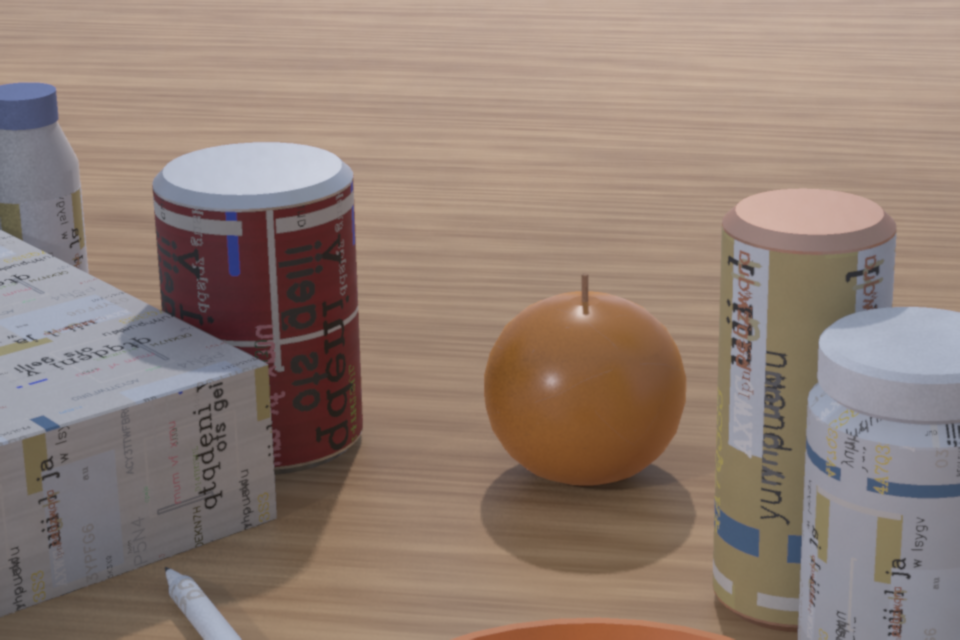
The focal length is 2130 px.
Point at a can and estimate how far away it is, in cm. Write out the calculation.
Pixel: (271, 280)
Edges: (165, 312), (357, 305)
Apparent size = √((357 − 165)² + (312 − 305)²) = 192 px
Physical size ≈ 7.1 cm
Distance = focal length × physical size ÷ apparent size = 2130 × 7.1 ÷ 192 = 78.8 cm
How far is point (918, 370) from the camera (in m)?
0.587
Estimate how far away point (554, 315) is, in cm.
76.1
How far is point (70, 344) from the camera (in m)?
0.758
